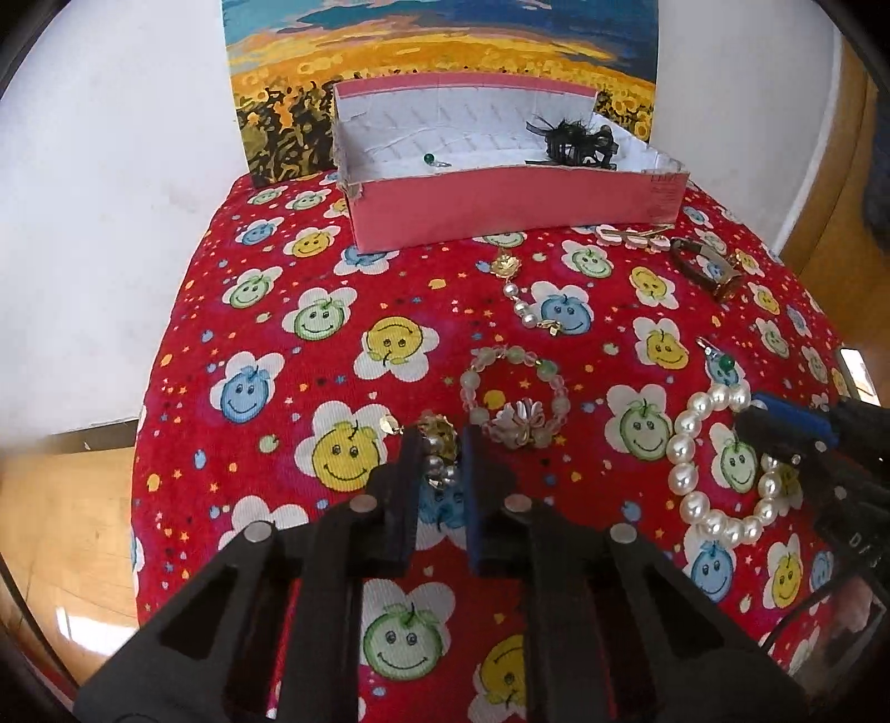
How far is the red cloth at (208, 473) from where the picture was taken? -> From where the picture was taken, the red cloth at (208, 473) is about 115 mm away.
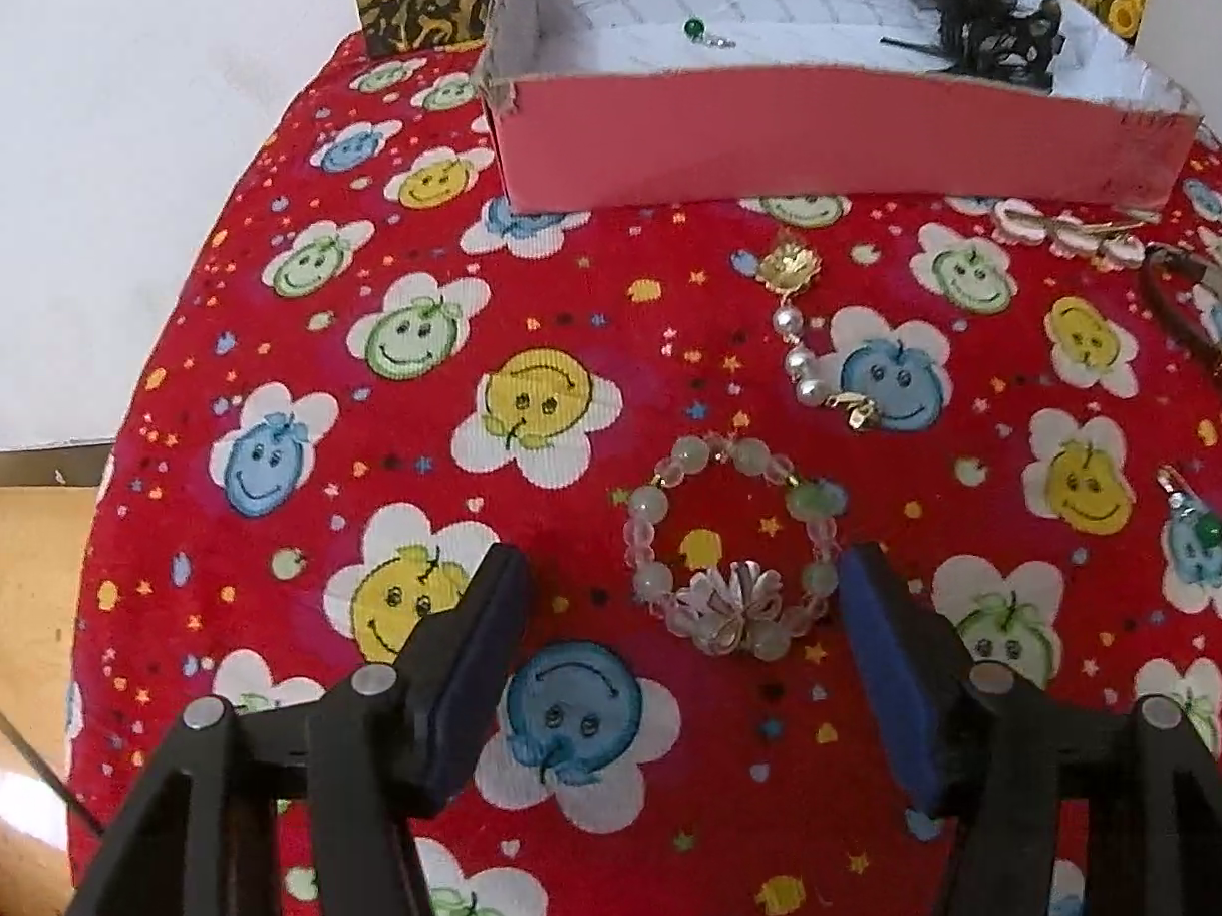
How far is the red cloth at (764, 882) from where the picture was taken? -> From where the picture was taken, the red cloth at (764, 882) is about 86 mm away.
